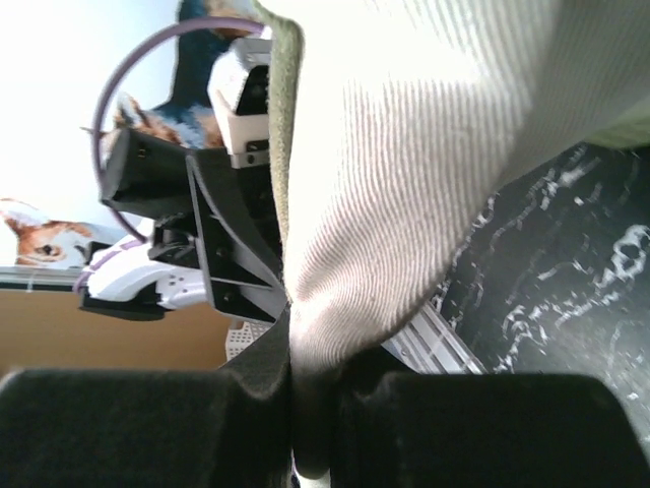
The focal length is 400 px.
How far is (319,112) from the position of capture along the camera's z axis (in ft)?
0.23

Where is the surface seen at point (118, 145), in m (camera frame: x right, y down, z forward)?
(-0.151, -0.074, 0.287)

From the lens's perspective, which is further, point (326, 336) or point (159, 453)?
point (326, 336)

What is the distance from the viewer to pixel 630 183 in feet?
1.04

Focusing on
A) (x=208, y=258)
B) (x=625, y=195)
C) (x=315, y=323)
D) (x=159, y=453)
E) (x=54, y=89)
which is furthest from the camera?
(x=54, y=89)

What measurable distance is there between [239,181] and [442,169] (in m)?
0.21

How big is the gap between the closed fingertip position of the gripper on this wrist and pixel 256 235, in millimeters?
88

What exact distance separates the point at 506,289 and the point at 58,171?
0.72 m

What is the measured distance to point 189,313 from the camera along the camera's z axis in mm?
1088

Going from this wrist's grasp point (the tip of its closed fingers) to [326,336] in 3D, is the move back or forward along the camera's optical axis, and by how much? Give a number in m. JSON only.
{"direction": "back", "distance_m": 0.069}

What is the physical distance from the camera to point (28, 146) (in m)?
0.65

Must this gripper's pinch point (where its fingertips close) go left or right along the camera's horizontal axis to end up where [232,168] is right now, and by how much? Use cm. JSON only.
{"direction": "left", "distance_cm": 5.2}

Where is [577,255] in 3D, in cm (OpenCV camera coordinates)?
(22.3, 0.6, 35.0)

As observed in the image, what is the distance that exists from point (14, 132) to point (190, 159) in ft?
1.99

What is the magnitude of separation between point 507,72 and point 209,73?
721mm

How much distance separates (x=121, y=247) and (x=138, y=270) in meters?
0.04

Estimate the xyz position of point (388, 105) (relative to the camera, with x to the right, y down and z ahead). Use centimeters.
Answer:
(1.0, -2.3, 6.3)

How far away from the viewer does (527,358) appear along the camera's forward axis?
38.4cm

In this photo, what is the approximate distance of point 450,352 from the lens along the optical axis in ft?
1.57

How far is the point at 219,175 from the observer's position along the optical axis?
22.6 cm

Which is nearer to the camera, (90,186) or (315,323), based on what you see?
(315,323)

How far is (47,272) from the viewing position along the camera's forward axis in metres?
0.75

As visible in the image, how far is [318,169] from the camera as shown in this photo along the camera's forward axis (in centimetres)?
7.2

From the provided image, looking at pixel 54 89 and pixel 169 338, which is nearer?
pixel 54 89

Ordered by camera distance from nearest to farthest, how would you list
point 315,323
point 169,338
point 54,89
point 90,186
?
point 315,323, point 54,89, point 90,186, point 169,338

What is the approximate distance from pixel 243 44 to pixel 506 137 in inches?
8.51

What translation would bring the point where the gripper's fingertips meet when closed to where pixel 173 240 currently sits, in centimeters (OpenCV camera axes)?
(-14.1, -2.7, 22.5)
